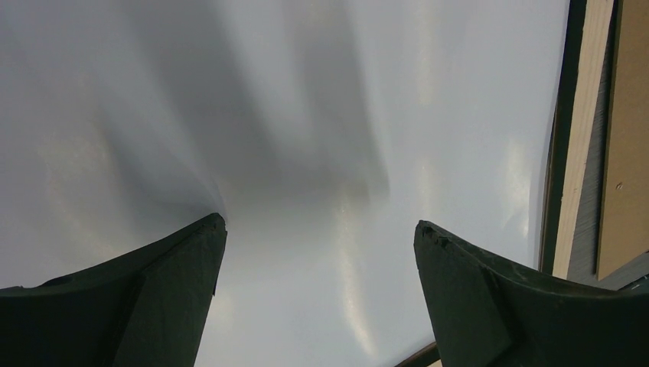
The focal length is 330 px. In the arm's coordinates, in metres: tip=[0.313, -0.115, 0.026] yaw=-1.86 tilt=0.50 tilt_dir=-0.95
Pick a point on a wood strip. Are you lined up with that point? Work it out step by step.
Wood strip: pixel (580, 137)
Spot straight below the gripper: (307, 206)
Offset right in the picture ≈ 0.148 m
Offset up in the picture ≈ 0.027 m
Picture right, in the arm's axes = (cos(yaw), sin(yaw)) = (cos(-1.86), sin(-1.86)) = (-0.285, -0.958)
Picture up, in the arm's axes = (-sin(yaw), cos(yaw)) = (0.958, -0.285)
Move = offset right × picture right + offset up × picture up = 0.148 × (-0.285, -0.958) + 0.027 × (0.958, -0.285) = (-0.016, -0.149) m
Target = tip + move = (0.313, -0.115) + (-0.016, -0.149) = (0.297, -0.264) m
Distance to move = √((-0.016)² + (-0.149)²) = 0.150 m
Lined up (within 0.02 m)? 0.150 ≥ 0.02, so no
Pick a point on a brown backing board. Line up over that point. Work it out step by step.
Brown backing board: pixel (625, 204)
Spot straight below the gripper: (307, 206)
Offset right in the picture ≈ 0.257 m
Offset up in the picture ≈ -0.047 m
Picture right, in the arm's axes = (cos(yaw), sin(yaw)) = (cos(-1.86), sin(-1.86)) = (-0.285, -0.958)
Picture up, in the arm's axes = (-sin(yaw), cos(yaw)) = (0.958, -0.285)
Move = offset right × picture right + offset up × picture up = 0.257 × (-0.285, -0.958) + (-0.047) × (0.958, -0.285) = (-0.118, -0.233) m
Target = tip + move = (0.313, -0.115) + (-0.118, -0.233) = (0.195, -0.348) m
Distance to move = √((-0.118)² + (-0.233)²) = 0.261 m
Lined up before moving (within 0.02 m)? 0.261 ≥ 0.02, so no
